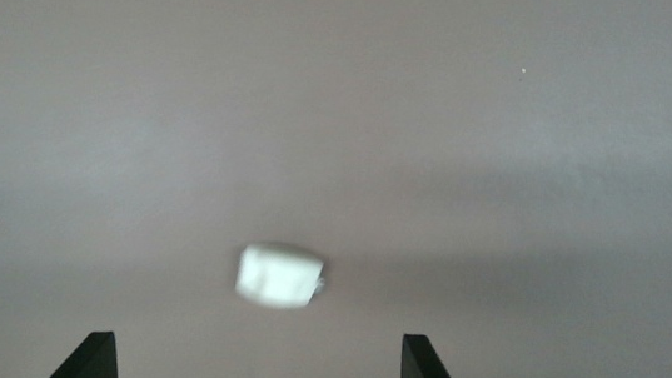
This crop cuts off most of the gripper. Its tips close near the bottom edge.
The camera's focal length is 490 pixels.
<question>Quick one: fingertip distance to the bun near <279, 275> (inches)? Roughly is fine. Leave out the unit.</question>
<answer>8</answer>
